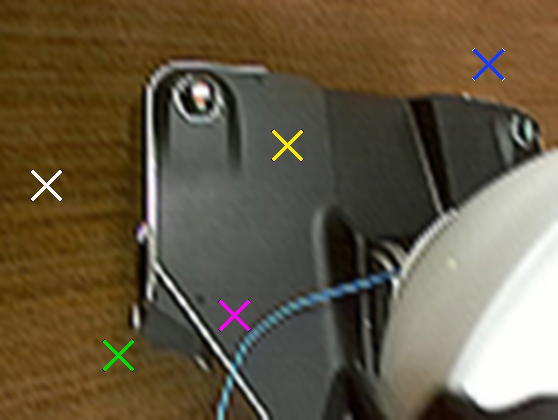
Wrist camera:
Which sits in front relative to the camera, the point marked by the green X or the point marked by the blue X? The point marked by the green X is the nearer one.
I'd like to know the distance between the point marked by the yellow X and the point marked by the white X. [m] 0.403 m or so.
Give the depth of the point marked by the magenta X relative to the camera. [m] Roughly 0.435 m from the viewpoint.
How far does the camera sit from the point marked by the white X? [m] Approximately 0.663 m.
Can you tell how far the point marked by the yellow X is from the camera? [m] About 0.513 m from the camera.
